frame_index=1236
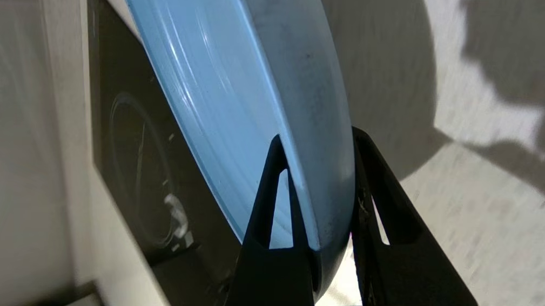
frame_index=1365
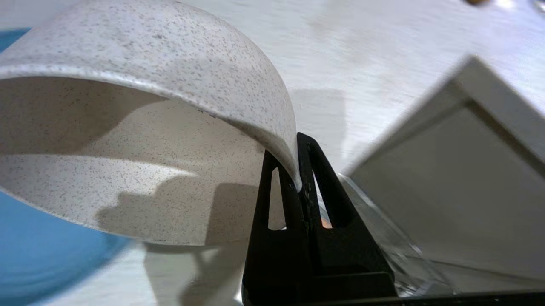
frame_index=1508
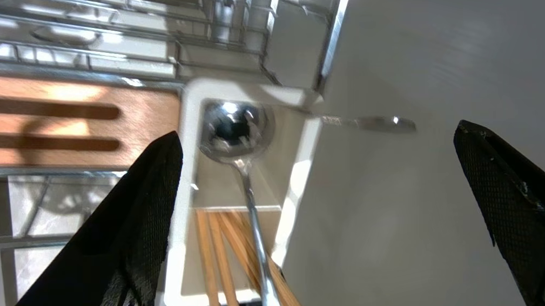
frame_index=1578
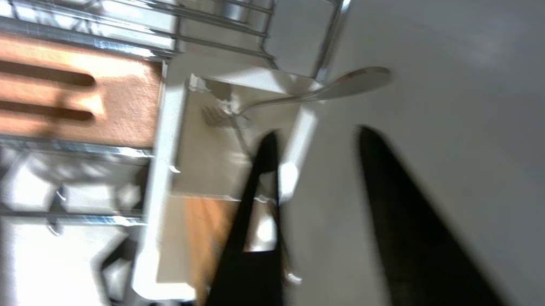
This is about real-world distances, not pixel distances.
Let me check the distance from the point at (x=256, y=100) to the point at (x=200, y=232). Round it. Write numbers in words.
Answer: eleven centimetres
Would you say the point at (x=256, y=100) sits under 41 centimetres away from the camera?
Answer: yes
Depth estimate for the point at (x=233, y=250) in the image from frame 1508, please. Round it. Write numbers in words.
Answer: twenty-seven centimetres
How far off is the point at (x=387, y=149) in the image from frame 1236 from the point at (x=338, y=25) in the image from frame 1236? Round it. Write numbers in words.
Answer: seven centimetres
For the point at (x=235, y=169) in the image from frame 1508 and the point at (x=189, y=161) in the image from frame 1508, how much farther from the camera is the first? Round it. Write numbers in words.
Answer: three centimetres
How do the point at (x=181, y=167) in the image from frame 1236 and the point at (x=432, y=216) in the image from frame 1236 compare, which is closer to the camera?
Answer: the point at (x=432, y=216) in the image from frame 1236
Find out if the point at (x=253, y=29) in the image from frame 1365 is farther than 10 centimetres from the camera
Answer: yes
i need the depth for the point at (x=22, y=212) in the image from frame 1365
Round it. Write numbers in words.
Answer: twenty-one centimetres
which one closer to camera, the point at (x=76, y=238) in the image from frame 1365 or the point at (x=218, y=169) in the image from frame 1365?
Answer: the point at (x=218, y=169) in the image from frame 1365
